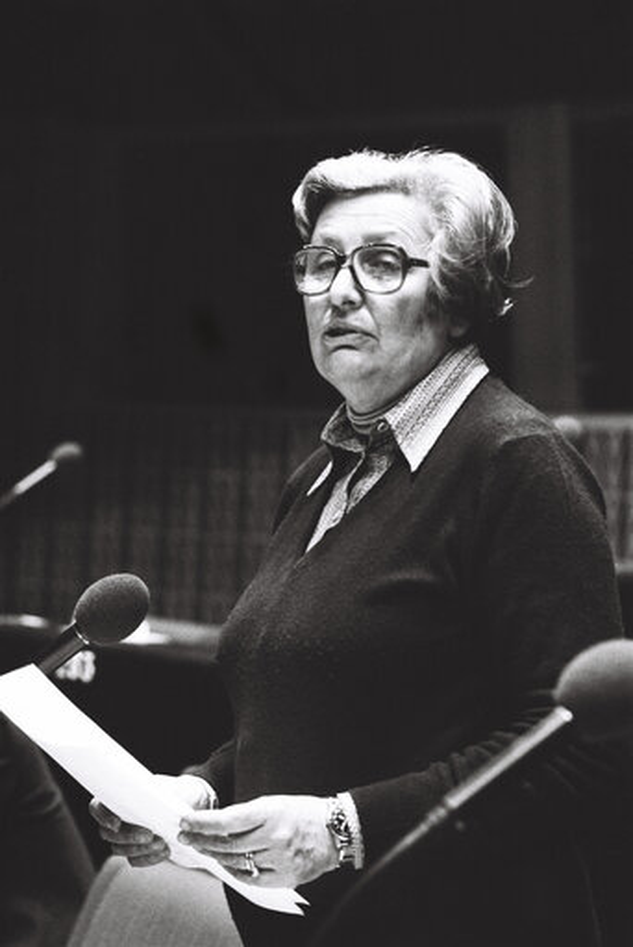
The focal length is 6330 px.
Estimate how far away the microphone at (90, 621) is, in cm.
483.0
